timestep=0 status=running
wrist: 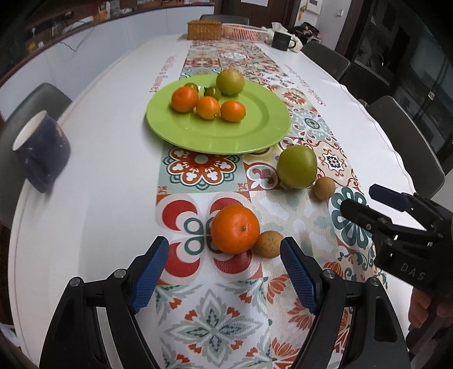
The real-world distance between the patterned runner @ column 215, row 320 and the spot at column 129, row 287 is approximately 93 mm.
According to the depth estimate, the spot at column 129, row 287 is 66 mm from the camera.
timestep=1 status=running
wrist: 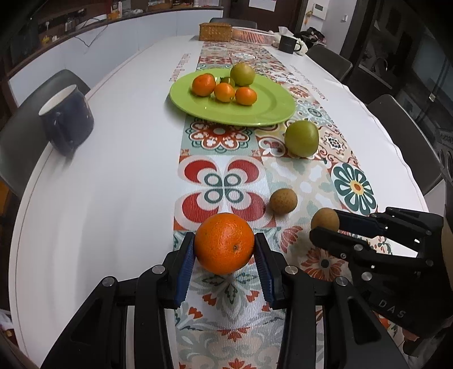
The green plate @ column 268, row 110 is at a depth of 253 mm.
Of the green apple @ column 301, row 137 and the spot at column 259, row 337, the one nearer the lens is the spot at column 259, row 337.
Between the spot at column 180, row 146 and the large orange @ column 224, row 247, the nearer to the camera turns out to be the large orange @ column 224, row 247.
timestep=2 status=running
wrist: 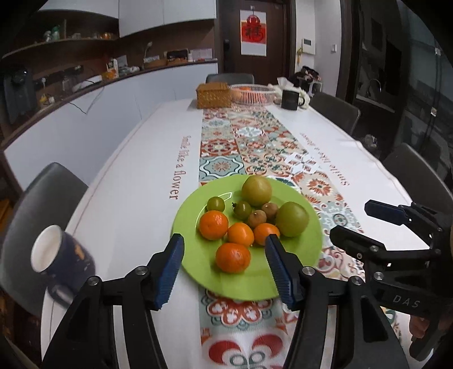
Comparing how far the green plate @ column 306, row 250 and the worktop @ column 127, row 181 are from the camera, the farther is the worktop.
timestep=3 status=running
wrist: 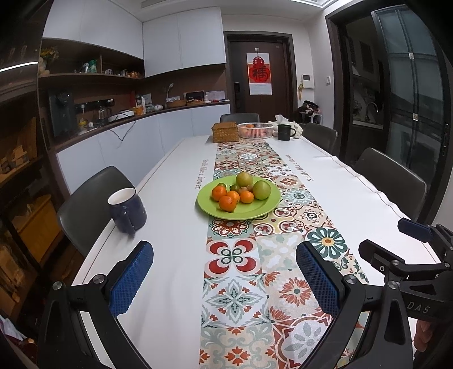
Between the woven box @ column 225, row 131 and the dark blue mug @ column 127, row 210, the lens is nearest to the dark blue mug.
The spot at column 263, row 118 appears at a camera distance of 2370 mm.
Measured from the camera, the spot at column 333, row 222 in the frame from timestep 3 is 347 mm away.
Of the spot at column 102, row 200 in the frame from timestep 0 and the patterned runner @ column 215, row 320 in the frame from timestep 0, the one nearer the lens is the patterned runner @ column 215, row 320 in the frame from timestep 0.
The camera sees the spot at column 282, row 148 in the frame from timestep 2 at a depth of 440 mm.
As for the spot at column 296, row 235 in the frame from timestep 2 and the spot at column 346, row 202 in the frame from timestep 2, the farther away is the spot at column 346, row 202 in the frame from timestep 2.
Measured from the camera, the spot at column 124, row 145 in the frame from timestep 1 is 203 mm away.
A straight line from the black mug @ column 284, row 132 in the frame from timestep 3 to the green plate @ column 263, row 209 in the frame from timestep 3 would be 764 mm long.
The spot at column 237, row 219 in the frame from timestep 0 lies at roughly 133 mm from the camera.
